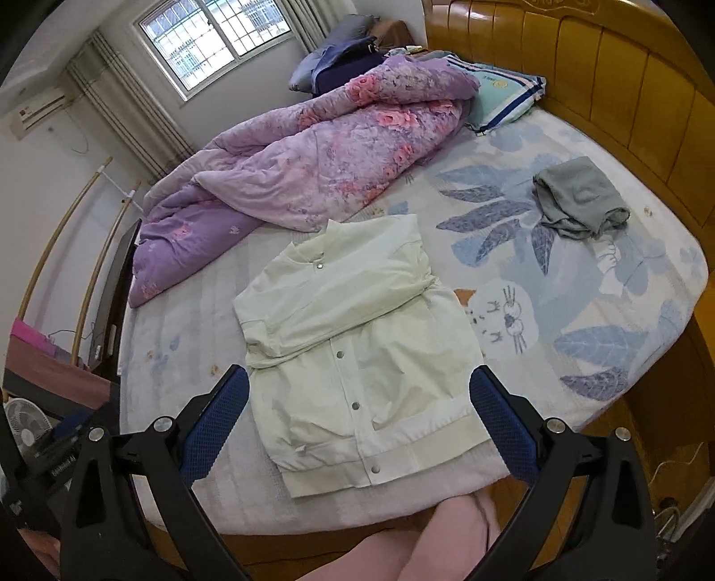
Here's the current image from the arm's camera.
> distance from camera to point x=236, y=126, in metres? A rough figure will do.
1.11m
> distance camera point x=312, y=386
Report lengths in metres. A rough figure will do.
0.53m
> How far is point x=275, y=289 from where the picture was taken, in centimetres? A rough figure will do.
70cm
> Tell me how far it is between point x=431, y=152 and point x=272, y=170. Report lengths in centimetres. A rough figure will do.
52cm
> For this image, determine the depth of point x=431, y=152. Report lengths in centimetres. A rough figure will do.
79cm
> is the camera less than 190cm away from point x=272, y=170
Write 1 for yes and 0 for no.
1
